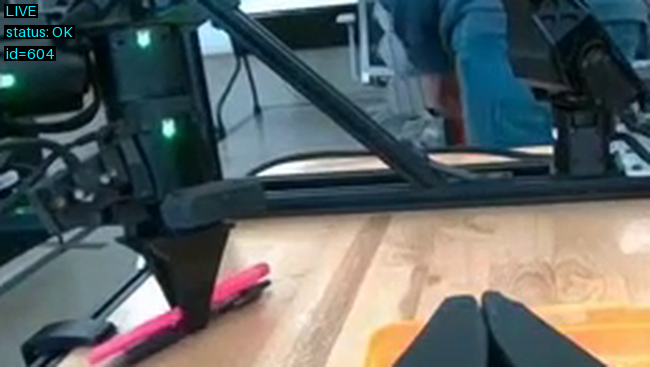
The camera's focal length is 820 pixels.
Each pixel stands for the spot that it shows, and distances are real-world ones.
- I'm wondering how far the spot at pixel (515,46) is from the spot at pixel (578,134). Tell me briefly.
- About 0.097 m, straight-line.
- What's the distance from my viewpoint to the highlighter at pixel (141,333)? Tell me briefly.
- That's 0.547 m.
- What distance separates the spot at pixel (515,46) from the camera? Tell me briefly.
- Depth: 0.673 m.
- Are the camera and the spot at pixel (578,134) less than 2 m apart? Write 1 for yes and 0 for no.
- 1
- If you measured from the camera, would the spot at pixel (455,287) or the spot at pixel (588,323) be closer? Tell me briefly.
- The spot at pixel (588,323), by the look of it.
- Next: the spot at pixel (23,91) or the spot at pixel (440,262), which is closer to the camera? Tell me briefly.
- The spot at pixel (23,91), it seems.
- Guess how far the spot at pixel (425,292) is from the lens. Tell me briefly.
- I'd estimate 0.569 m.
